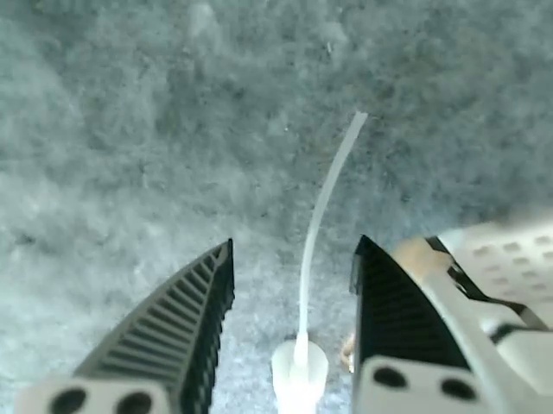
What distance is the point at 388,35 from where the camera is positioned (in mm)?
113

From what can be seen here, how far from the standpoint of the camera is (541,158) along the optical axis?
139mm

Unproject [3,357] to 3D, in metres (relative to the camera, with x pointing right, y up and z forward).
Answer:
(-0.109, -0.059, 0.155)

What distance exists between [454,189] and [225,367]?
0.119 m

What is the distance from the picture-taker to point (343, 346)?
0.566 ft

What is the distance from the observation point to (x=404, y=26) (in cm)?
11.2

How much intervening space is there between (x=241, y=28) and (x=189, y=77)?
0.066 ft

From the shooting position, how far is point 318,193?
13.5 cm

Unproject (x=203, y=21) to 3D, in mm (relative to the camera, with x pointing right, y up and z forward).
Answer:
(-20, 51, 106)

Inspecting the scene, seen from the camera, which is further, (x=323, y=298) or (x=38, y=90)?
(x=323, y=298)

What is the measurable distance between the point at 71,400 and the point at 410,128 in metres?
0.116

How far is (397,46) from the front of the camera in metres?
0.115

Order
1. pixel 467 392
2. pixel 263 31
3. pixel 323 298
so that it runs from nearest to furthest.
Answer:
pixel 467 392 < pixel 263 31 < pixel 323 298

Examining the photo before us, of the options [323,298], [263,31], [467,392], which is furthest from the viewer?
[323,298]

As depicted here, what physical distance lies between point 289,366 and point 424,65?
0.127m

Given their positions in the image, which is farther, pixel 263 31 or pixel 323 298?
pixel 323 298

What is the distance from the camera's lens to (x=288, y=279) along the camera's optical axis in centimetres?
15.2

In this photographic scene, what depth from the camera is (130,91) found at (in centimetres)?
11.2

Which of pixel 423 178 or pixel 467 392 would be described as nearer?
pixel 467 392

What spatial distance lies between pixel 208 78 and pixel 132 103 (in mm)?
23

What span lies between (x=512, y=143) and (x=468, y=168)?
0.017 metres

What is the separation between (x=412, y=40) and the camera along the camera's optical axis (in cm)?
11.4

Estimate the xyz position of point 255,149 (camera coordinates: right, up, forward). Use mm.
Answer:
(-7, 20, 125)
